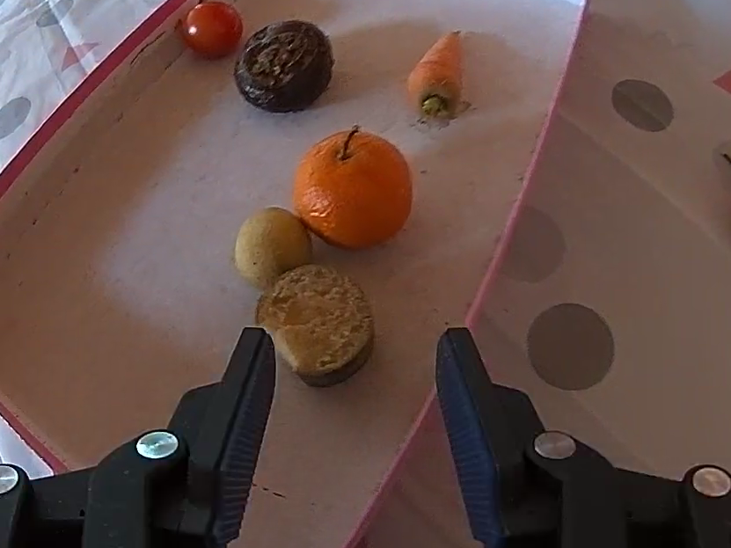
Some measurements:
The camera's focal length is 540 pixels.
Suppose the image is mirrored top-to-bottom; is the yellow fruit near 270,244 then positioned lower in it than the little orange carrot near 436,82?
no

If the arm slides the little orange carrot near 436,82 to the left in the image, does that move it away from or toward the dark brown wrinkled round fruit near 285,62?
toward

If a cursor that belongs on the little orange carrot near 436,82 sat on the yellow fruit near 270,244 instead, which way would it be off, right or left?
left

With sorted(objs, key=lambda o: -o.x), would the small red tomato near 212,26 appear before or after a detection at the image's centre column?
after

